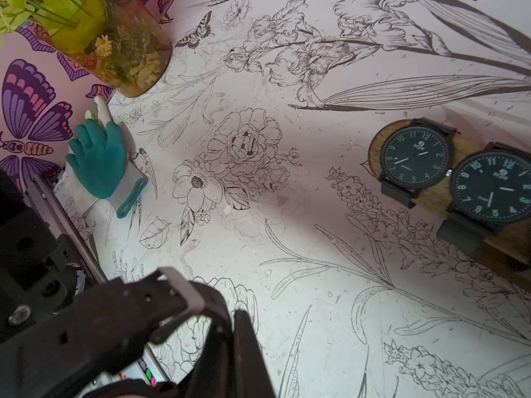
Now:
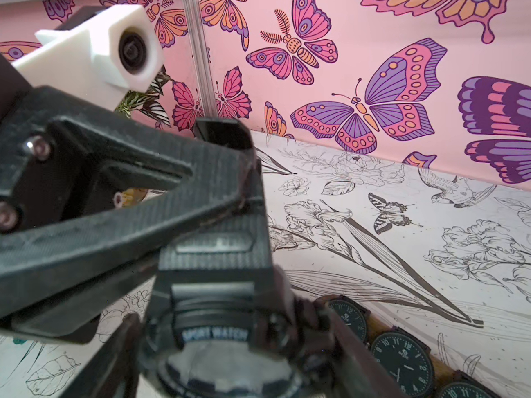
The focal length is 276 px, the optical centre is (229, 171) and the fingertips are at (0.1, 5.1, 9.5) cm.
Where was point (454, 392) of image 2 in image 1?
out of view
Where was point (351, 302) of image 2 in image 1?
[428, 125]
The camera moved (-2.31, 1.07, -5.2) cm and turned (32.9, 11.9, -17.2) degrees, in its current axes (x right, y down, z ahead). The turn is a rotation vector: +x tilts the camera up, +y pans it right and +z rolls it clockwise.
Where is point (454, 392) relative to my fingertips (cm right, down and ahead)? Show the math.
Same point in image 1: out of view, so can't triangulate
Depth by eye ≈ 17.5 cm
Right of the camera ≈ 14.3 cm
Down from the camera ≈ 13.1 cm
From the fingertips = (right, down, depth) - fingertips = (14.3, 13.1, 17.5) - (0.1, 5.1, 9.5) = (14.2, 8.0, 8.0) cm
Between the fingers? no
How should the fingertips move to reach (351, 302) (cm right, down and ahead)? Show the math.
Same point in image 1: (428, 125)
Lens distortion: small, but non-square pixels can throw off triangulation
Depth by eye ≈ 23.3 cm
Right of the camera ≈ 10.3 cm
Down from the camera ≈ 10.3 cm
From the fingertips = (right, down, depth) - fingertips = (10.3, 10.3, 23.3) - (0.1, 5.1, 9.5) = (10.2, 5.2, 13.8) cm
Between the fingers? no
